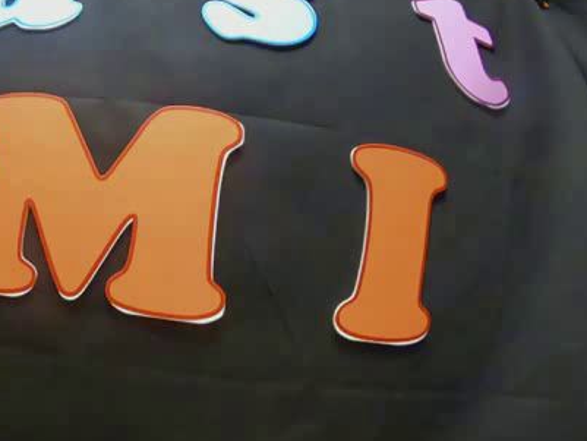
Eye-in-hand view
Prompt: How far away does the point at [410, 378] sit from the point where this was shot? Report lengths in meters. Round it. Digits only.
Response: 0.51

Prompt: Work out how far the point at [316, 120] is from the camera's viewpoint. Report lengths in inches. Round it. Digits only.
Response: 22

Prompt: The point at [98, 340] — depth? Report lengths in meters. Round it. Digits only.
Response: 0.42

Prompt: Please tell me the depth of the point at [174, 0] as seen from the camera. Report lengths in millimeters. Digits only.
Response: 569

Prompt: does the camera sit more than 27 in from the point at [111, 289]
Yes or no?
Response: no

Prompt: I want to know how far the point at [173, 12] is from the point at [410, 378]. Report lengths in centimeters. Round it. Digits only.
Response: 57

